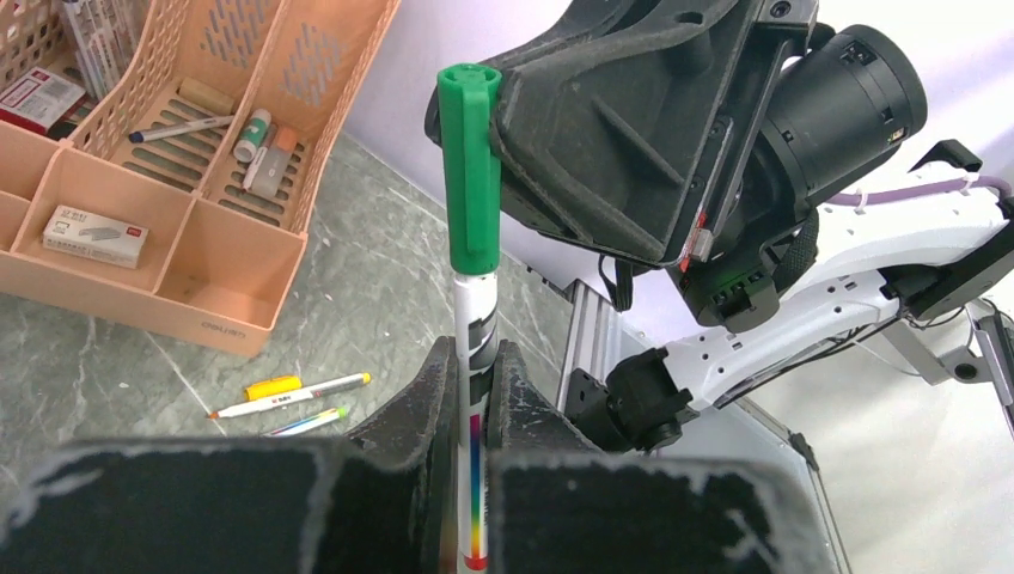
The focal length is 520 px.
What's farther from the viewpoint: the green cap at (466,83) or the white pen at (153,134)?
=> It's the white pen.
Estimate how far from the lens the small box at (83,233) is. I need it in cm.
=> 35.7cm, roughly.
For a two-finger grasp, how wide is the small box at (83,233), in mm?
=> Probably around 32mm.
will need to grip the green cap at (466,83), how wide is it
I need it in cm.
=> About 1.1cm across.
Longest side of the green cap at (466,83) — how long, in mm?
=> Around 41mm, longest side.
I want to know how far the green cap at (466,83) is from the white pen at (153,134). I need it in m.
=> About 0.520m apart.
